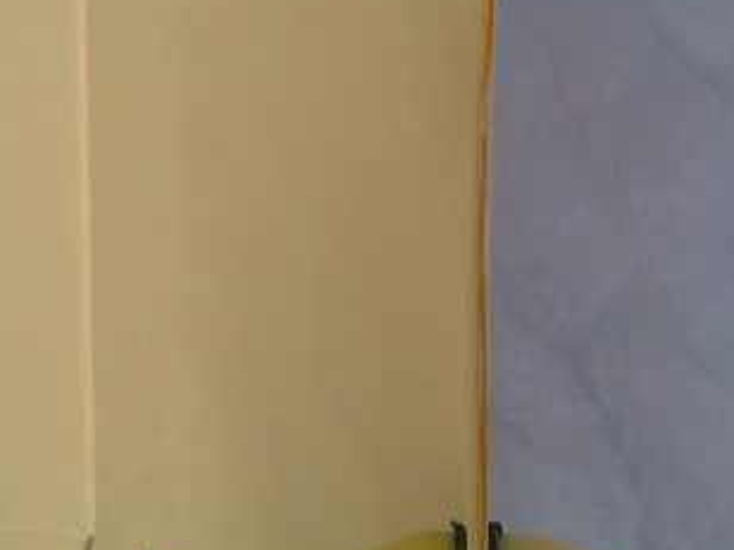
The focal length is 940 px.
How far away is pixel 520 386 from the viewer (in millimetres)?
292

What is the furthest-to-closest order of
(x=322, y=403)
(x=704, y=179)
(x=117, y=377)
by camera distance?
(x=704, y=179) → (x=117, y=377) → (x=322, y=403)

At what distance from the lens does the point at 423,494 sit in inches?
4.64

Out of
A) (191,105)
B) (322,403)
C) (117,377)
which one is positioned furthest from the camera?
(117,377)

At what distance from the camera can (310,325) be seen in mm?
136

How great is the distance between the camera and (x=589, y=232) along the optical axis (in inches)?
11.82

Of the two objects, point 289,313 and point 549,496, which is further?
point 549,496

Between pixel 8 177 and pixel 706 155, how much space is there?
0.229 meters

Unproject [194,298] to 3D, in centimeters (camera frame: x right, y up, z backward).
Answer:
(-2.8, -0.4, -15.8)

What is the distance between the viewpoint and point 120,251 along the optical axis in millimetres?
175

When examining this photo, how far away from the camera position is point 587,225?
30.0cm

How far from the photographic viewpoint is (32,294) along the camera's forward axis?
18.7 cm

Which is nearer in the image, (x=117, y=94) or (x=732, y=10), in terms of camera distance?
(x=117, y=94)

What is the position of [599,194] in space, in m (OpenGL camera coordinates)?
(0.077, 0.027, -0.301)

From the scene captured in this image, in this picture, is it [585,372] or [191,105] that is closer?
[191,105]

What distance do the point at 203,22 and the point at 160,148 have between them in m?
0.024

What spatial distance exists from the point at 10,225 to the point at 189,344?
0.052 m

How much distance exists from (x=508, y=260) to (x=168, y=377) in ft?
0.490

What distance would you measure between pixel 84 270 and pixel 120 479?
40 millimetres

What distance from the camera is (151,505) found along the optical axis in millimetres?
170

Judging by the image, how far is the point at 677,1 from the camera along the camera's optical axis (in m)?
0.313

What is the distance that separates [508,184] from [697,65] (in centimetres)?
8.8

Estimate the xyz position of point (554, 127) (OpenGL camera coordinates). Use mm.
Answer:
(60, 48, -296)
